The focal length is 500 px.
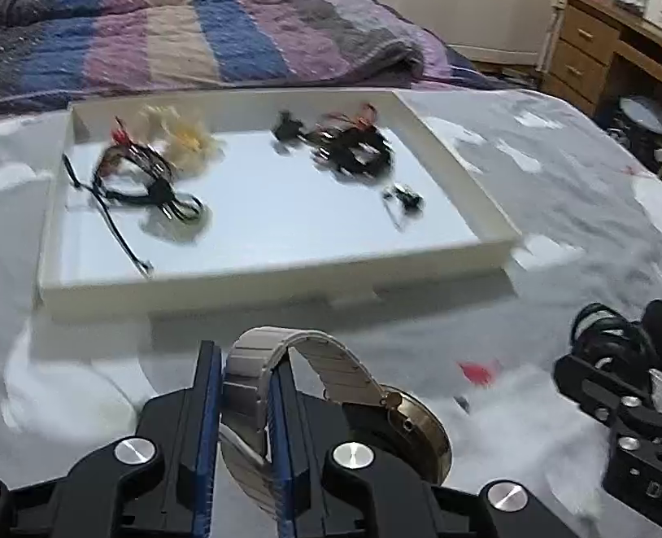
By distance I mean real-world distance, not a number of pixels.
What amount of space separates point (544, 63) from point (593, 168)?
2.768 m

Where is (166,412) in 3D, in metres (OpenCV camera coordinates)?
(-0.030, 0.027, 0.089)

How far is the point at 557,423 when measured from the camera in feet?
0.933

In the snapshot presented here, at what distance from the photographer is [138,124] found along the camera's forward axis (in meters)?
0.423

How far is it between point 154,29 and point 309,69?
49.5 centimetres

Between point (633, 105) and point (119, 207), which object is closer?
point (119, 207)

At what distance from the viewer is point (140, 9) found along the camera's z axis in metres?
1.381

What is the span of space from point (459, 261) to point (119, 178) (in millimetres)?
275

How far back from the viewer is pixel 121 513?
61mm

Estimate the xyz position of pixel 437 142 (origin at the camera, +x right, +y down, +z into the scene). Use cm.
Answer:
(10.2, -11.6, 45.7)

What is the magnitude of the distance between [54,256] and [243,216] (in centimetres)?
14.4

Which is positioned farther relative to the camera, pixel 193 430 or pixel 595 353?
pixel 595 353

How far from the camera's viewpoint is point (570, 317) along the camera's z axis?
355 millimetres

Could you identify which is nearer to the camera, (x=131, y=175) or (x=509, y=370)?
(x=509, y=370)

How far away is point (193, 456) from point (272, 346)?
0.047m

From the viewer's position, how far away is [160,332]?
0.939ft

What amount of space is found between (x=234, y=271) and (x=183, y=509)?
222mm

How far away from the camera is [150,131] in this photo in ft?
1.361

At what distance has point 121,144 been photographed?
15.13 inches

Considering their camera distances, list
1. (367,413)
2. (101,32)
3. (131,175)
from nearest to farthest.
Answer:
1. (367,413)
2. (131,175)
3. (101,32)

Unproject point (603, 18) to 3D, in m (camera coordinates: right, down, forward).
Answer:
(1.342, -1.119, 1.909)

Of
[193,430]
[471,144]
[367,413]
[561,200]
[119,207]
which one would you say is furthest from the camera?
[471,144]

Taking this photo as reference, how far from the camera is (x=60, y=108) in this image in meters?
0.971
